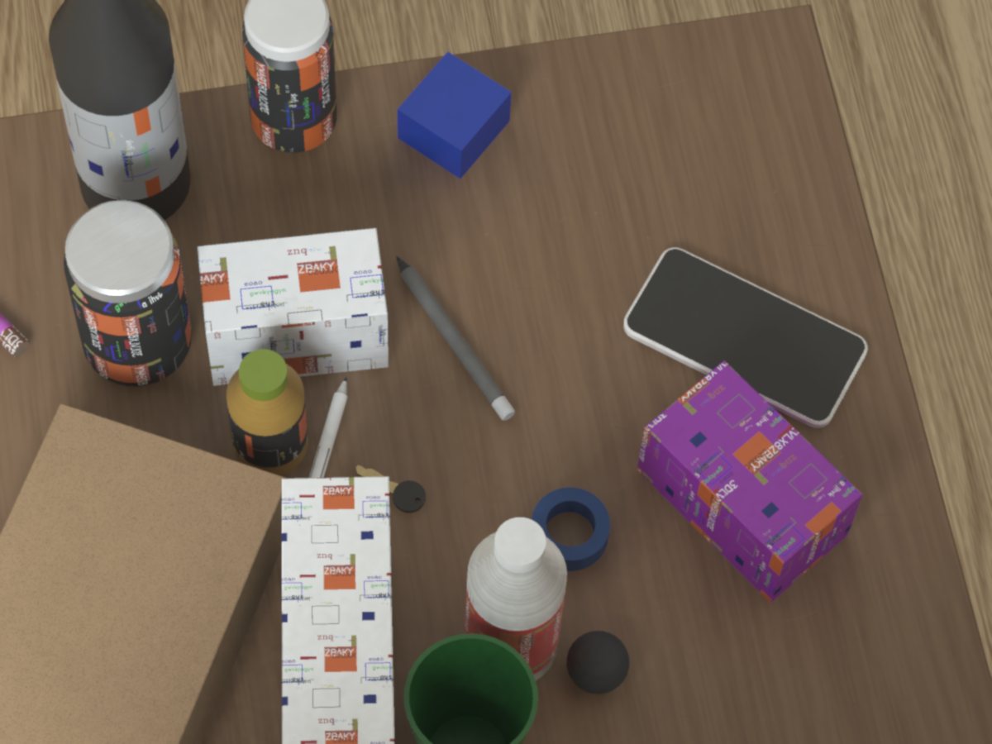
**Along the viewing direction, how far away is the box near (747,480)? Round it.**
Roughly 1.8 metres

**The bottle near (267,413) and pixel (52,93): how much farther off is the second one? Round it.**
Roughly 1.3 metres

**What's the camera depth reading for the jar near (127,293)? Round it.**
Roughly 1.8 metres

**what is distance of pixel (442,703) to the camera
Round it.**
Roughly 1.8 metres

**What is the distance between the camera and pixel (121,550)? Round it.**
Roughly 1.8 metres

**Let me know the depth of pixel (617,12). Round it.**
Roughly 3.1 metres

